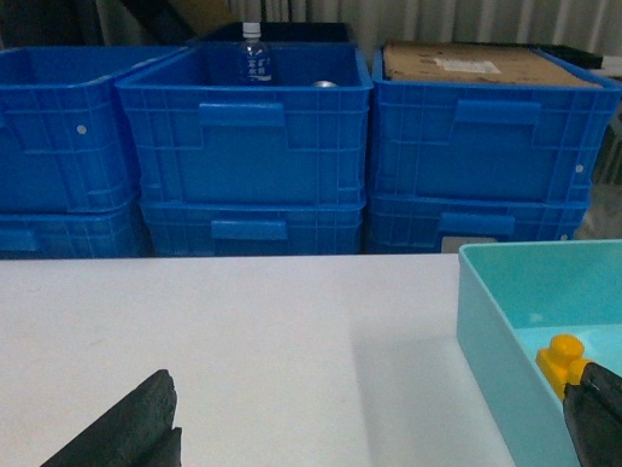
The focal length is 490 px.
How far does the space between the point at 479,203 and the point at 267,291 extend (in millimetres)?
328

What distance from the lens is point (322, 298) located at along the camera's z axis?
0.563 m

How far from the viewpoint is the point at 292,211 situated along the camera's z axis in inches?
26.43

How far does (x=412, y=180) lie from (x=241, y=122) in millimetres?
248

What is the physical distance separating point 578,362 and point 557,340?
0.092 ft

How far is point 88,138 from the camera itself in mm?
602

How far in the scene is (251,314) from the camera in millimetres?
540

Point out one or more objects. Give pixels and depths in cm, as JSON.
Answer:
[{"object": "tabletop", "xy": [276, 363], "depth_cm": 46.6}, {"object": "blue box", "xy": [506, 363], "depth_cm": 35.0}, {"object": "yellow brick", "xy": [562, 361], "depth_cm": 38.1}]

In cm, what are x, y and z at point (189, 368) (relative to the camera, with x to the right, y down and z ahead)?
(-11.5, 12.9, 46.4)

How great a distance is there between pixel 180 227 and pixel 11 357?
270 mm

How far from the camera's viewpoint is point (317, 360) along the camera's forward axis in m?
0.468

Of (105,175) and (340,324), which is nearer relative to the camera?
(340,324)

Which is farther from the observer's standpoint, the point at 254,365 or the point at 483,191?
the point at 483,191

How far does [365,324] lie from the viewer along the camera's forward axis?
0.517 metres

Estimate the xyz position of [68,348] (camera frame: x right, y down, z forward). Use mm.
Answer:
(-244, 116, 497)

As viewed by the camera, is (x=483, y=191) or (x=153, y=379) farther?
(x=483, y=191)

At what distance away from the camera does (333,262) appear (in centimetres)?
63.5

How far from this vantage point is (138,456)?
86mm
